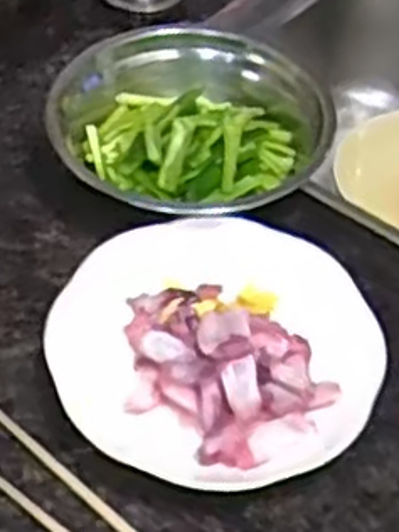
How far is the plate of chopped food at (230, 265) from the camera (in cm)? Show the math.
Endpoints: (44, 353), (387, 353)
Real size ≈ 22.4 cm
Size in the image = 387 - 44 = 343 px
Focal length ≈ 1000 px
Distance = focal length × real size / size in the image = 1000 × 22.4 / 343 = 65.3 cm
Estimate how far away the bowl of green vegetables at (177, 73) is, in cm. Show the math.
Endpoints: (43, 120), (336, 120)
Real size ≈ 22.3 cm
Size in the image = 336 - 43 = 293 px
Distance = focal length × real size / size in the image = 1000 × 22.3 / 293 = 76.1 cm
